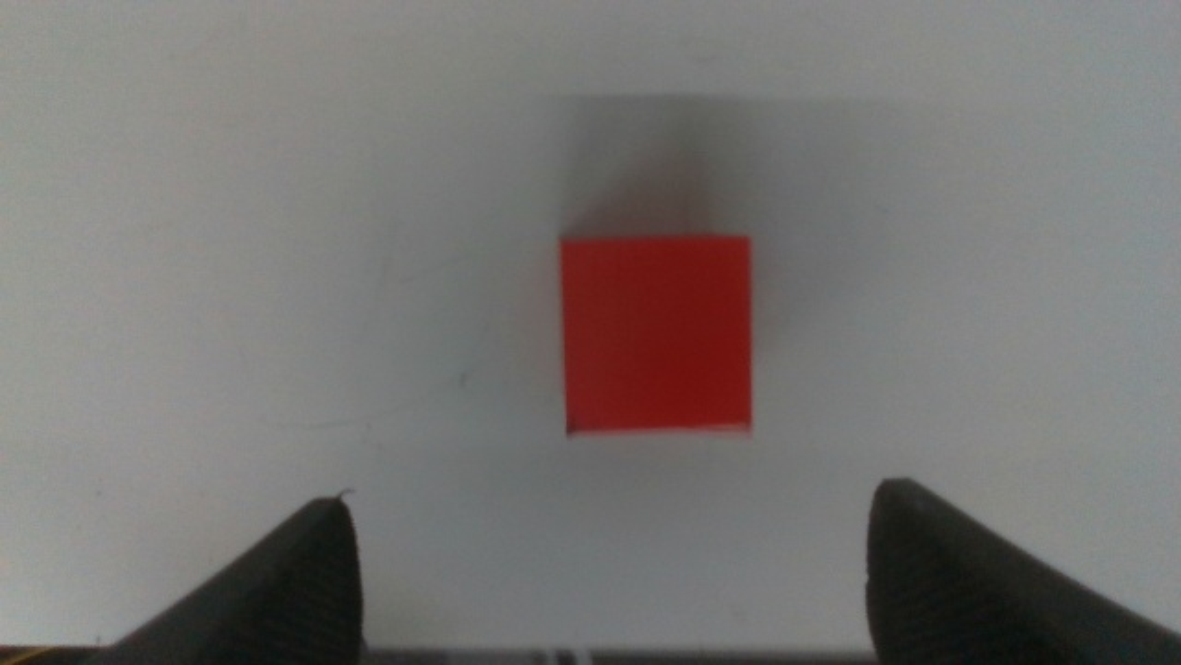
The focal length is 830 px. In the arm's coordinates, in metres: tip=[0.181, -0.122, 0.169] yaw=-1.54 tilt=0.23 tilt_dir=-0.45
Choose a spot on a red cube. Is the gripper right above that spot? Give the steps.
Red cube: at (656, 335)
Where the gripper would land: (570, 405)
Offset right in the picture ≈ 0.022 m
Offset up in the picture ≈ 0.016 m
Picture right, in the arm's axes = (cos(yaw), sin(yaw)) = (cos(-1.54), sin(-1.54)) = (0.031, -1.000)
Picture up, in the arm's axes = (-sin(yaw), cos(yaw)) = (1.000, 0.031)
Move = offset right * picture right + offset up * picture up = 0.022 * (0.031, -1.000) + 0.016 * (1.000, 0.031) = (0.017, -0.022) m
Goal = tip + move = (0.181, -0.122) + (0.017, -0.022) = (0.198, -0.144) m
Distance to move = sqrt(0.017^2 + (-0.022)^2) = 0.028 m
Lined up (within 0.02 m)? 0.028 >= 0.02, so no
